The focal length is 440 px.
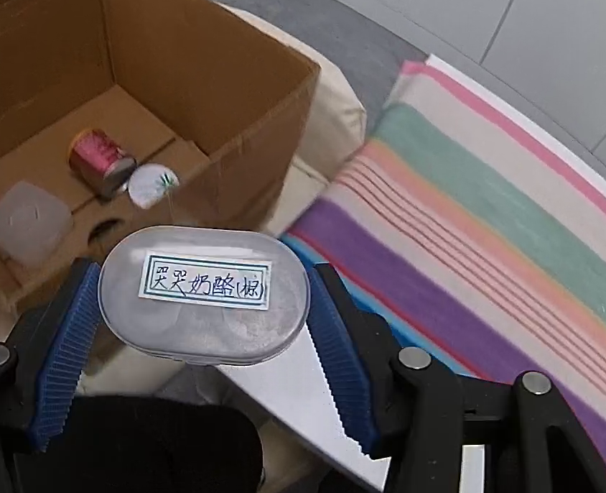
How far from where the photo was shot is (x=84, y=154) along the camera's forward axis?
1.370 ft

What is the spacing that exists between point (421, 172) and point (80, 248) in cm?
39.7

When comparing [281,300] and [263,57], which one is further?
[263,57]

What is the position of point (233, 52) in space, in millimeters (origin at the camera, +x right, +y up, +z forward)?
(-57, 169, 357)

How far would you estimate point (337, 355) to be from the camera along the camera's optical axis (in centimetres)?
9.5

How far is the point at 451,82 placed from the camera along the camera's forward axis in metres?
0.604

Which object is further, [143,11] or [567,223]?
[567,223]

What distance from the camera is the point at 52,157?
46.4 centimetres

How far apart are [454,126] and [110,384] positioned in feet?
1.697

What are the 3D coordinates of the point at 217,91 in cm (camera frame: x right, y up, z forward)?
(-8.2, 15.2, 41.1)

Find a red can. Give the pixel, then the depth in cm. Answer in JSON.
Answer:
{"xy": [98, 158], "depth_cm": 41.8}

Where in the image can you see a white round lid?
(152,183)

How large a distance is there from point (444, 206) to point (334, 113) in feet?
0.553

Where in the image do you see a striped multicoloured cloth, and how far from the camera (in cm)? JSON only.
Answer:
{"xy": [506, 207], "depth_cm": 52.2}

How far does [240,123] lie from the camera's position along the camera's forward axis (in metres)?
0.421

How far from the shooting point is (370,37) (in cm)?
132.3

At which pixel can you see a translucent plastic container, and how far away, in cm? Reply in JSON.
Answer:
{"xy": [25, 223], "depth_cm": 39.3}

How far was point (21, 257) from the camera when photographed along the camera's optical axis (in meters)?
0.382

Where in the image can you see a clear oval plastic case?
[204, 293]

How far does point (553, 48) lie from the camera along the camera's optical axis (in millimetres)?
1046

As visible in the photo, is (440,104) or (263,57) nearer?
(263,57)

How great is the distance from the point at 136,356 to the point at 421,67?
54.4 cm

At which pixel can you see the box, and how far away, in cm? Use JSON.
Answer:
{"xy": [25, 63], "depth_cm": 39.2}
